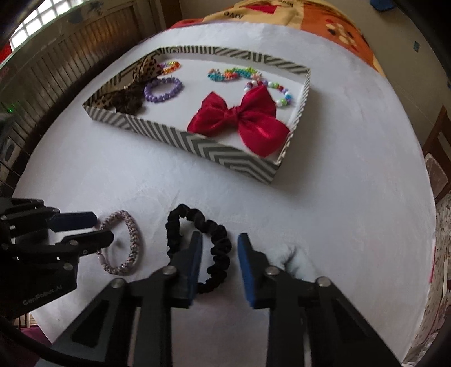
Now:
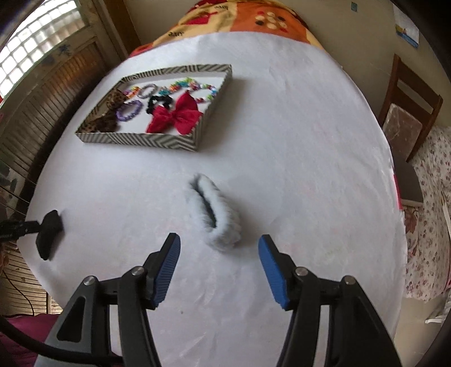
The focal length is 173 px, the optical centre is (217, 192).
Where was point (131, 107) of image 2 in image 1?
[167, 86]
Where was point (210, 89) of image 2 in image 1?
[282, 92]
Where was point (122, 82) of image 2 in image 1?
[158, 52]
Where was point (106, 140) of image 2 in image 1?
[123, 124]
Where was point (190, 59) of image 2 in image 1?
[252, 47]
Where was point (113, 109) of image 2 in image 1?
[140, 82]
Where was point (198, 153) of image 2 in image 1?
[271, 189]
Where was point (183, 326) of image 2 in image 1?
out of view
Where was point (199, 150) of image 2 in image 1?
[275, 184]
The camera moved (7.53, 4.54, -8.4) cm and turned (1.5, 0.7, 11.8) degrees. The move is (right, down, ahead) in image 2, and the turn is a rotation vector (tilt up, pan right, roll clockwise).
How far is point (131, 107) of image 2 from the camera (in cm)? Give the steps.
Match in image 1: (167, 86)
Lens distortion: too large to triangulate
Depth ≈ 33.1 cm
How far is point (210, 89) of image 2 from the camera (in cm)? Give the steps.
Match in image 1: (282, 92)
Lens distortion: too large to triangulate
Depth ≈ 30.8 cm
